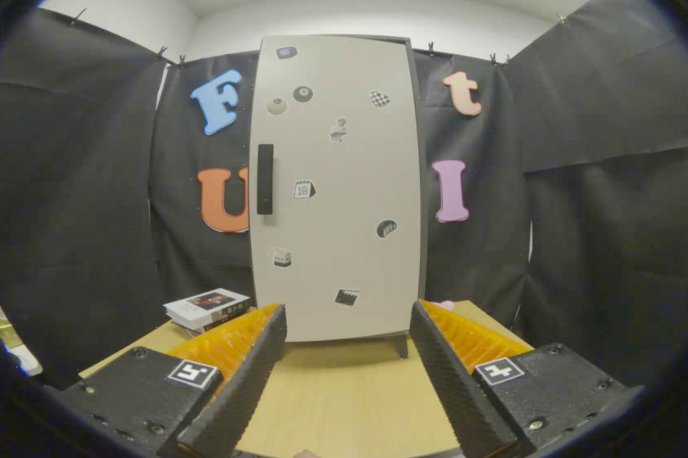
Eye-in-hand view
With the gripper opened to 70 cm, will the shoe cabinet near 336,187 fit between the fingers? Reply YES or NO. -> YES
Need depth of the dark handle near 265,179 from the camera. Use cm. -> 48.6 cm
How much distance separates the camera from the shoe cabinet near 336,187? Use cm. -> 50.9 cm
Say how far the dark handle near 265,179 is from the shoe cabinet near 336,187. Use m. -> 0.138 m
